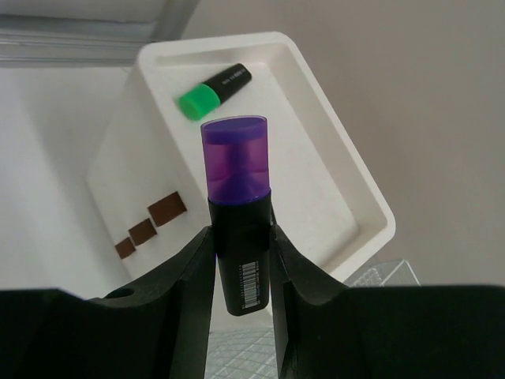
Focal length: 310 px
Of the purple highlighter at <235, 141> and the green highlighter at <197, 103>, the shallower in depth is the purple highlighter.
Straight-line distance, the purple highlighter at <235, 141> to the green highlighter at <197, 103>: seventeen centimetres.
